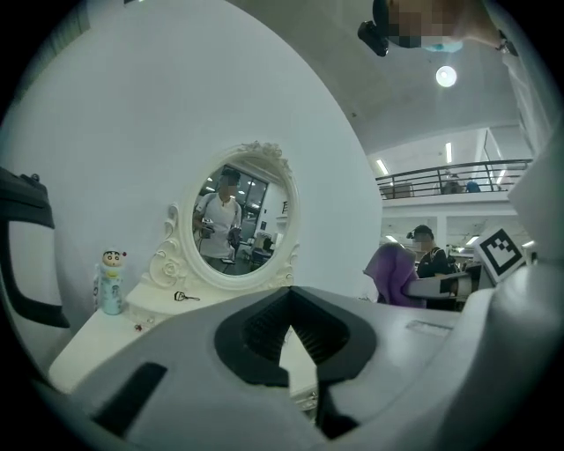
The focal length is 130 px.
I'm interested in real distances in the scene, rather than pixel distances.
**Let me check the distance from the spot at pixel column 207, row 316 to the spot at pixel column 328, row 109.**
Around 148.7 centimeters.

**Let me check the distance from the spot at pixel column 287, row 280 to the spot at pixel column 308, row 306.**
Around 65.5 centimeters.

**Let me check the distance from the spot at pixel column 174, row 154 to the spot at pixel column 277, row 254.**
Around 65.0 centimeters.

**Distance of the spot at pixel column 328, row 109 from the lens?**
Around 96.3 centimeters.

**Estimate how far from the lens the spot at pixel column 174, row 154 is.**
Around 39.4 centimeters.

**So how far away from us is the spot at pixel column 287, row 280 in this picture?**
Around 68.8 centimeters.

